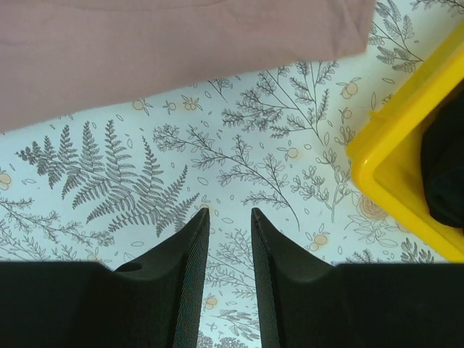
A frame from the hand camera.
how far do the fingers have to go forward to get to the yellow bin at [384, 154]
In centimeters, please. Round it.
5 cm
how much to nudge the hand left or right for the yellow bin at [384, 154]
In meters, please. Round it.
right 0.10 m
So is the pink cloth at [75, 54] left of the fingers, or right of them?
left
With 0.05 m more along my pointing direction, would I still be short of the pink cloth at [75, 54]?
yes
